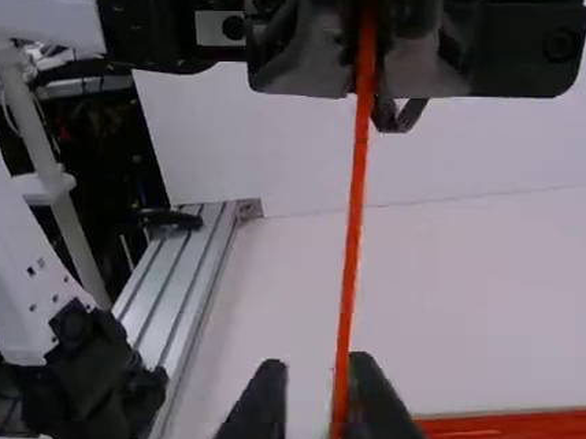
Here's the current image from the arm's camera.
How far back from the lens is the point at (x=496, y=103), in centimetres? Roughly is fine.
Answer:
About 79 centimetres
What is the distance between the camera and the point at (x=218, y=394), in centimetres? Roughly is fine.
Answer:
About 61 centimetres
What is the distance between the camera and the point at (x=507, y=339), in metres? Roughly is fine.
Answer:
About 0.60 metres
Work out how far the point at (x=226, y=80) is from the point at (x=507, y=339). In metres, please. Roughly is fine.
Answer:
About 0.53 metres
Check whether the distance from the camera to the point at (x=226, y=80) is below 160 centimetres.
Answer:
Yes
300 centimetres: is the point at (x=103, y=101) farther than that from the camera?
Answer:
No
